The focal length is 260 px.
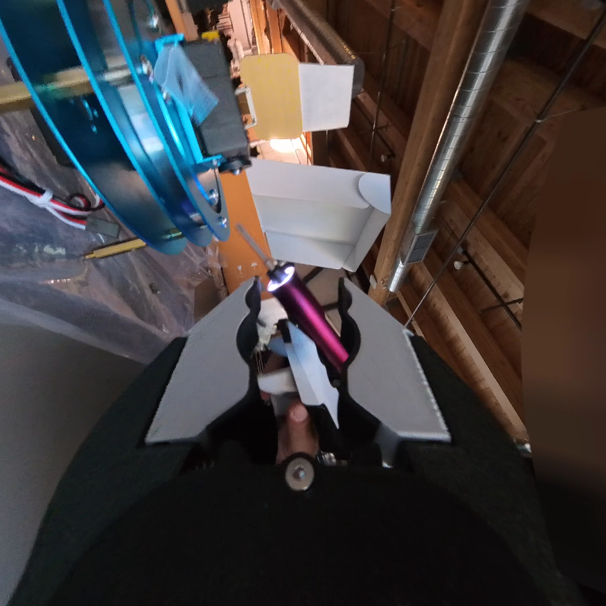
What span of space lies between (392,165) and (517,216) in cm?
279.1

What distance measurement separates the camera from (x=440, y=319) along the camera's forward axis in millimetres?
4771

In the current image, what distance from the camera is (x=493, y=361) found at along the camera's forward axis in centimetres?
341.6

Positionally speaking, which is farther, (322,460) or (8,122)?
(322,460)

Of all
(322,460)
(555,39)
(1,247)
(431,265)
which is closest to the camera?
(1,247)

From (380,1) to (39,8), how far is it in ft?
17.822

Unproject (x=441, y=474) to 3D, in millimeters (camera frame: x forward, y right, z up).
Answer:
(55, 29, -36)

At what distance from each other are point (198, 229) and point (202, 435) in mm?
101

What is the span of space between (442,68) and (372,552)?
3.452 meters

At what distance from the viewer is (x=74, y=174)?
14.9 cm

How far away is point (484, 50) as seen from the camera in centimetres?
200.4

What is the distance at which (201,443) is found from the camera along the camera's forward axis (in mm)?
62

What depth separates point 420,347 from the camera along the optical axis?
0.088 meters

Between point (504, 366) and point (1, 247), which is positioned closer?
point (1, 247)

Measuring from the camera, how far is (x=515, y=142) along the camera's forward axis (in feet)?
8.541

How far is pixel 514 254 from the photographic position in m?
2.761

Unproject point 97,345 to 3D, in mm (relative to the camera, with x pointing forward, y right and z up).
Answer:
(132, -103, -21)

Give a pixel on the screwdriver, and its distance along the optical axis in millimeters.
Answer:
[309, 323], 164 millimeters
